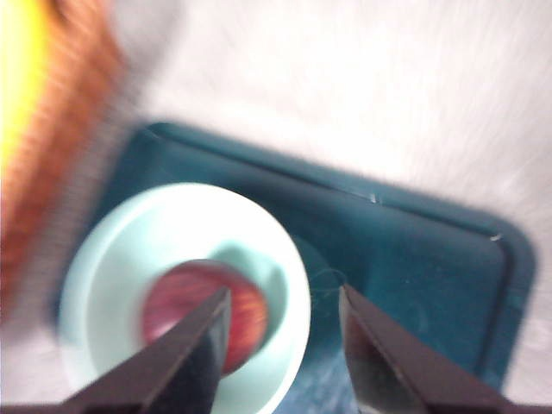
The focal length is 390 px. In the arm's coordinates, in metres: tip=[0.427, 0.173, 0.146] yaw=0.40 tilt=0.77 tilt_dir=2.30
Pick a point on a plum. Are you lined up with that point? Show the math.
Plum: pixel (185, 287)
Where the gripper would land if lowered straight down: (340, 321)
Error right in the image ≈ -0.065 m
Error up in the image ≈ 0.013 m
Image right, in the arm's axes = (cos(yaw), sin(yaw)) = (cos(0.40), sin(0.40)) = (0.921, 0.389)
Image up, in the arm's axes = (-sin(yaw), cos(yaw)) = (-0.389, 0.921)
Move = error right × image right + error up × image up = -0.065 × (0.921, 0.389) + 0.013 × (-0.389, 0.921) = (-0.065, -0.013) m
Goal = tip + move = (0.427, 0.173) + (-0.065, -0.013) = (0.362, 0.160) m
Length of the move = √((-0.065)² + (-0.013)²) = 0.066 m
Lined up (within 0.02 m)? 0.066 ≥ 0.02, so no
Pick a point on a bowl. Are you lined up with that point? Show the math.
Bowl: pixel (113, 259)
Where the gripper would land if lowered straight down: (340, 321)
Error right in the image ≈ -0.113 m
Error up in the image ≈ 0.030 m
Image right, in the arm's axes = (cos(yaw), sin(yaw)) = (cos(0.40), sin(0.40)) = (0.921, 0.389)
Image up, in the arm's axes = (-sin(yaw), cos(yaw)) = (-0.389, 0.921)
Move = error right × image right + error up × image up = -0.113 × (0.921, 0.389) + 0.030 × (-0.389, 0.921) = (-0.116, -0.016) m
Goal = tip + move = (0.427, 0.173) + (-0.116, -0.016) = (0.311, 0.157) m
Length of the move = √((-0.116)² + (-0.016)²) = 0.117 m
Lined up (within 0.02 m)? 0.117 ≥ 0.02, so no
